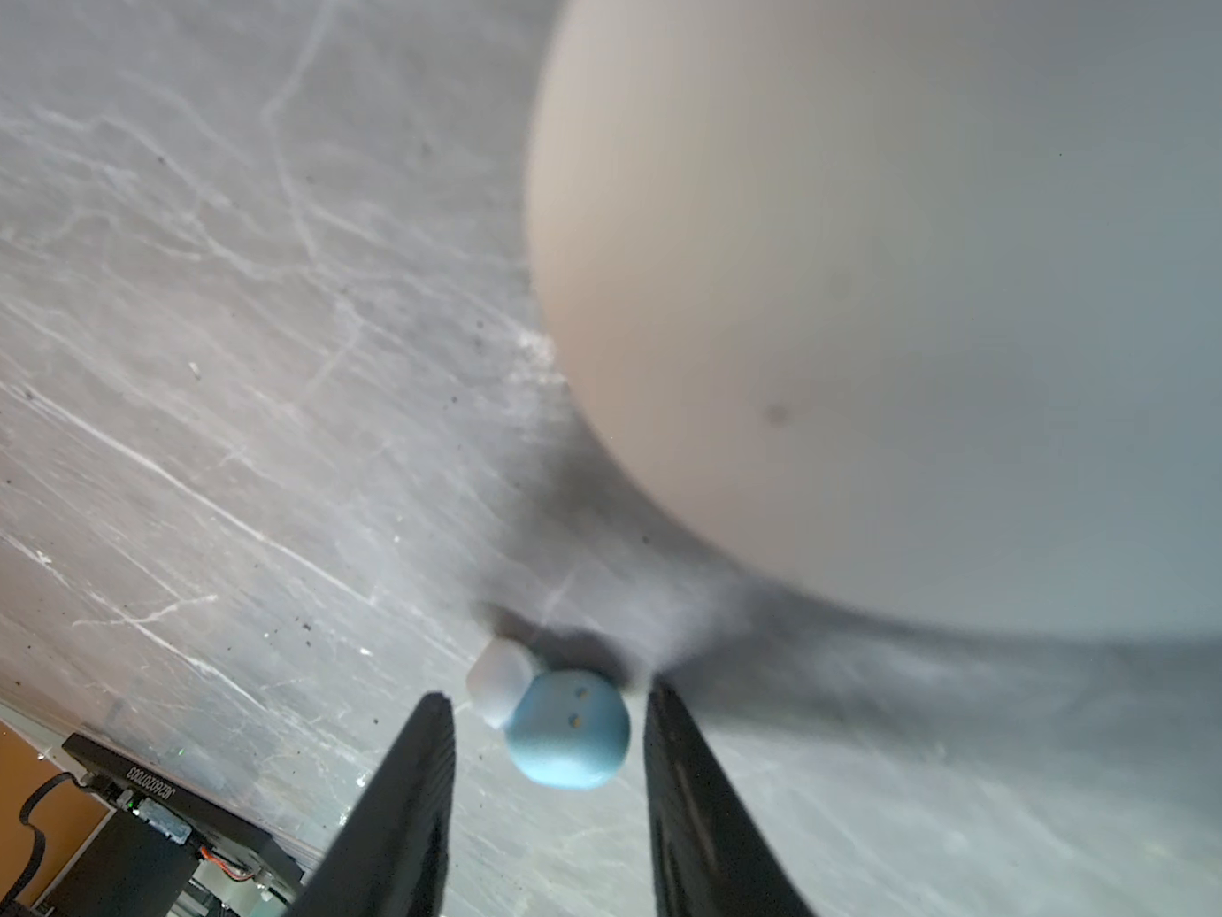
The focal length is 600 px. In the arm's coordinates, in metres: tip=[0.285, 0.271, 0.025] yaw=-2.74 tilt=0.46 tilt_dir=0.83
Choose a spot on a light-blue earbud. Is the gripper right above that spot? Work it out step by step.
Light-blue earbud: pixel (568, 742)
Where the gripper would land: (542, 721)
Gap right in the image ≈ 0.006 m
Gap up in the image ≈ 0.003 m
Image right, in the arm's axes = (cos(yaw), sin(yaw)) = (cos(-2.74), sin(-2.74)) = (-0.920, -0.391)
Image up, in the arm's axes = (-sin(yaw), cos(yaw)) = (0.391, -0.920)
Move = gap right × image right + gap up × image up = 0.006 × (-0.920, -0.391) + 0.003 × (0.391, -0.920) = (-0.004, -0.005) m
New position = tip + move = (0.285, 0.271) + (-0.004, -0.005) = (0.281, 0.266) m
Distance to move = √((-0.004)² + (-0.005)²) = 0.006 m
Lined up (within 0.02 m)? 0.006 < 0.02, so yes
